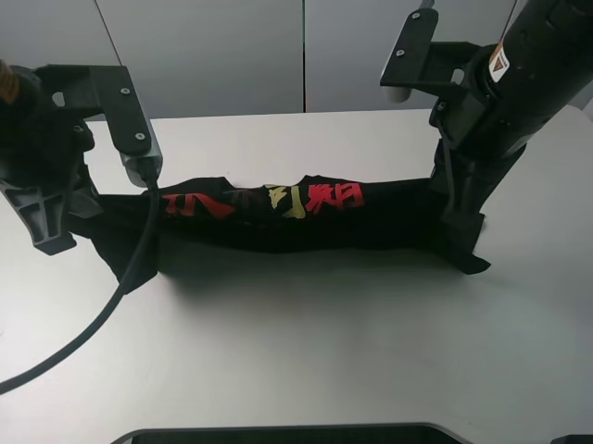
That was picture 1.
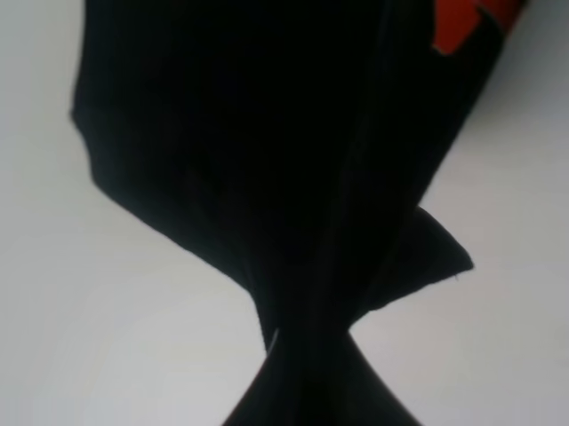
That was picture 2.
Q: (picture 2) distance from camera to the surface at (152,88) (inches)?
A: 11.7 inches.
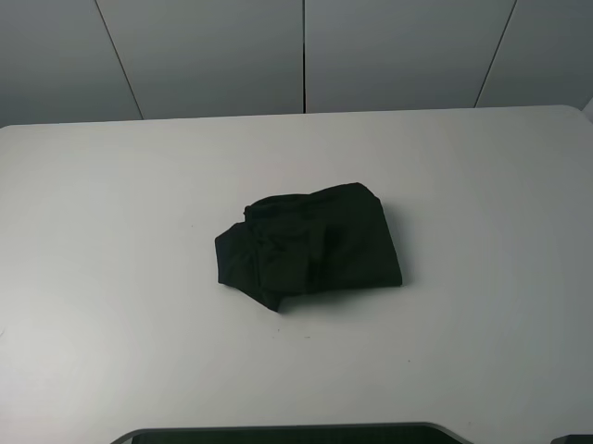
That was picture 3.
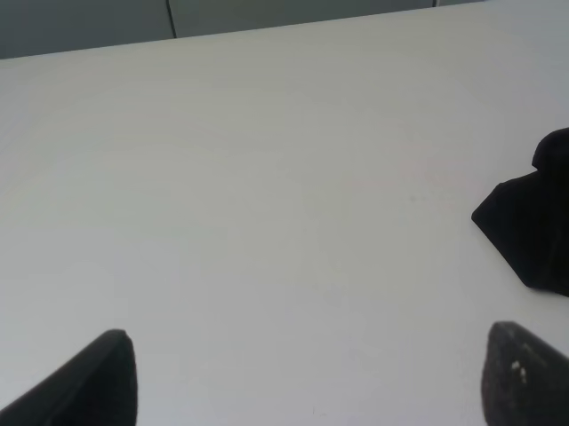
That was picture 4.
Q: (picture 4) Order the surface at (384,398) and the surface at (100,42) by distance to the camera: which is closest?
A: The surface at (384,398).
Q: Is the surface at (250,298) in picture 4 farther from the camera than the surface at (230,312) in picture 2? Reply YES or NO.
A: YES.
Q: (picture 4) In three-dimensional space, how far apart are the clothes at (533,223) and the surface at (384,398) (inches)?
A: 7.0 inches.
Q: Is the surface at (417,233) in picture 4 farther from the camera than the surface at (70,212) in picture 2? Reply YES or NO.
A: YES.
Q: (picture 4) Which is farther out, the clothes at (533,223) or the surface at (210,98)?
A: The surface at (210,98).
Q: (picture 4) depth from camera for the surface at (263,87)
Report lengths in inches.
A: 23.0 inches.
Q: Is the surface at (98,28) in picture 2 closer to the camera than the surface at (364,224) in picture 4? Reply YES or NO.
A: YES.
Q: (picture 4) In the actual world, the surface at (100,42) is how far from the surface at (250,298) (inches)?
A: 19.4 inches.
